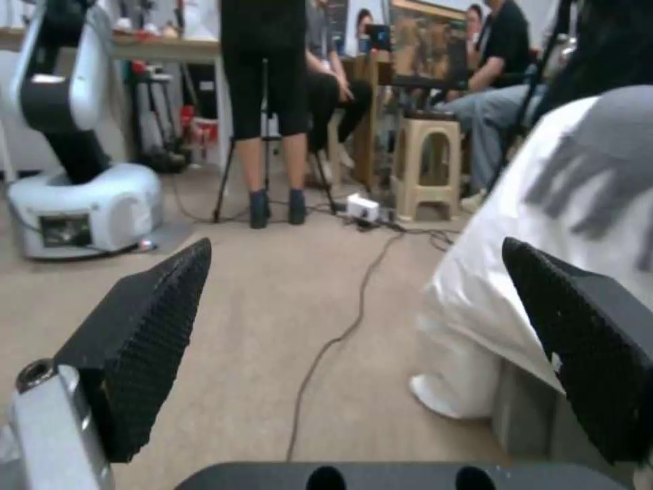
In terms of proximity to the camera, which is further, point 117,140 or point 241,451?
point 117,140

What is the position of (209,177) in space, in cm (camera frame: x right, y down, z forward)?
(-83.9, -36.9, 239.8)

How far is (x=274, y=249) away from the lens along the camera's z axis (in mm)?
1429

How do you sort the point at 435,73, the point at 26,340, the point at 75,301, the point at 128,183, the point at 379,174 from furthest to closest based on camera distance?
1. the point at 379,174
2. the point at 435,73
3. the point at 128,183
4. the point at 75,301
5. the point at 26,340

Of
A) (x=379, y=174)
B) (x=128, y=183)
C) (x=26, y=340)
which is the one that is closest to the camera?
(x=26, y=340)

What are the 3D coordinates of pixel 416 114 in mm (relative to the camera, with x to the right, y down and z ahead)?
(516, -558, 1883)

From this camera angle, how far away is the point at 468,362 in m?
0.623

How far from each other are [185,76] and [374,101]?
225.1 cm

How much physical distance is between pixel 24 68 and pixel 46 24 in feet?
0.657

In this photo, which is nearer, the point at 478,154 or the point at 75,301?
the point at 75,301

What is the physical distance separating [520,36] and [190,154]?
2488 mm

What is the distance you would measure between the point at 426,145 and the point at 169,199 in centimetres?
156.7

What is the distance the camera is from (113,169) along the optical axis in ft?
4.623

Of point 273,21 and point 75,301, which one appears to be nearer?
point 75,301

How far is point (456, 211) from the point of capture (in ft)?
6.486

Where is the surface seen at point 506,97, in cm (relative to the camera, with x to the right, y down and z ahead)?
(114.7, -70.4, 208.9)

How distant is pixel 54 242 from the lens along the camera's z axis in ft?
4.034

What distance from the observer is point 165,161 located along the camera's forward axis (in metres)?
2.406

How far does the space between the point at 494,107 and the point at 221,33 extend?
166.5cm

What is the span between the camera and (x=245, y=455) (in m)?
0.638

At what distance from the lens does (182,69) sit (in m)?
3.498

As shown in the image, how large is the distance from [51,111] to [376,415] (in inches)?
50.76

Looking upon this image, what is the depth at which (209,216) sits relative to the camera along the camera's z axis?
5.706 ft
